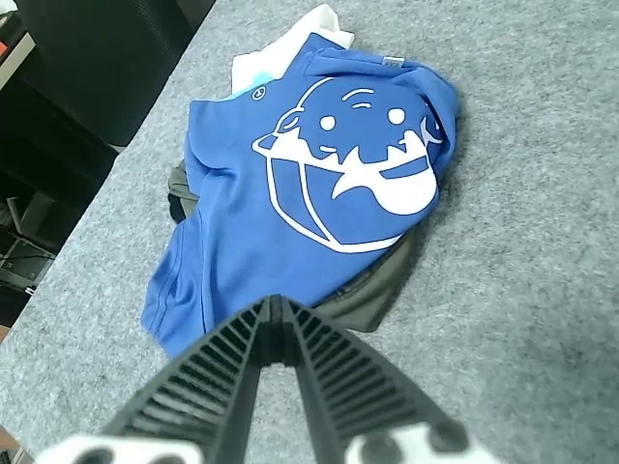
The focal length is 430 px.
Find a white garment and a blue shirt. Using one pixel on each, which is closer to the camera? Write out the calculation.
White garment: pixel (272, 62), depth ≈ 36.9 cm
Blue shirt: pixel (312, 168), depth ≈ 26.6 cm
Comparison: 26.6 < 36.9
Answer: blue shirt
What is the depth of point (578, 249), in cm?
23.3
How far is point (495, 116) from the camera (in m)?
0.295
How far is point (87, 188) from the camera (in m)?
1.080
